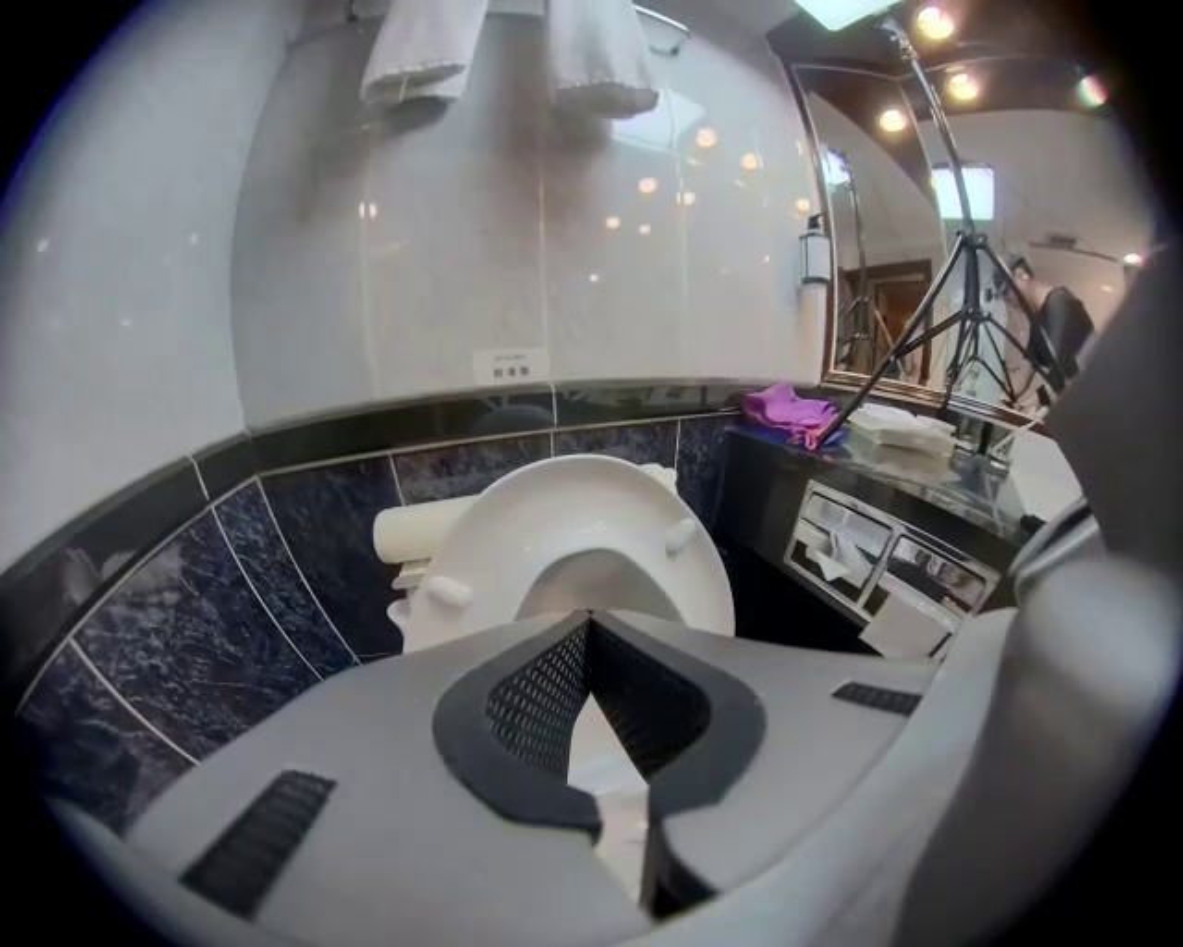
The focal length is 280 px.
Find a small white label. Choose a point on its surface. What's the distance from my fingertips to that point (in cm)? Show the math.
Where the fingertips would meet: pixel (605, 596), depth ≈ 11.0 cm
Small white label: pixel (509, 365), depth ≈ 35.7 cm
Ahead = object depth - fingertip depth = 35.7 - 11.0 = 24.7 cm
Right of the fingertips ≈ -11.2 cm
Down from the fingertips ≈ -19.3 cm
Distance = sqrt(ahead^2 + right^2 + down^2) = sqrt(24.7^2 + (-11.2)^2 + (-19.3)^2) = 33.3 cm
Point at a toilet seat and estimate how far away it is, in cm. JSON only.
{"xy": [536, 509], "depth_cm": 21.8}
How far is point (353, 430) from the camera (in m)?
0.309
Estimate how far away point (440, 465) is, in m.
0.368
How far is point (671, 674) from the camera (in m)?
0.064
